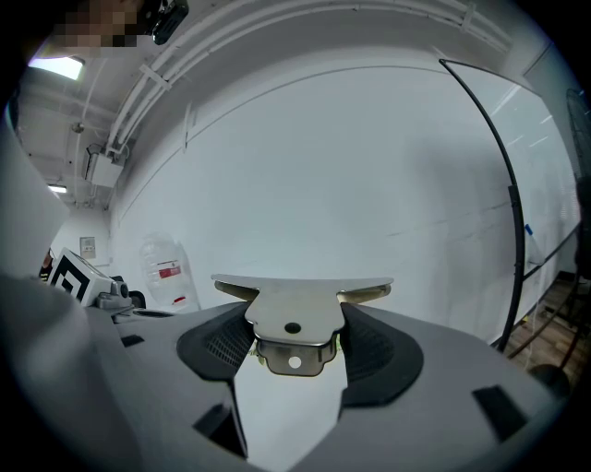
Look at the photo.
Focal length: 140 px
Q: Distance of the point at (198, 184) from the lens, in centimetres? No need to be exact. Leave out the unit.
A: 84
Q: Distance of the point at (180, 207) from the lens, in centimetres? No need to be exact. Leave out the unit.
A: 89
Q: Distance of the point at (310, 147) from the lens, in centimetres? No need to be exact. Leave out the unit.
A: 65
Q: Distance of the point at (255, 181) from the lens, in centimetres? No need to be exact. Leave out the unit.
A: 72
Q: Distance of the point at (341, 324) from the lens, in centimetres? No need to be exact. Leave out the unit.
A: 7
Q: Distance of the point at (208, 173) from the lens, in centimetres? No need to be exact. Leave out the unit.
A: 82
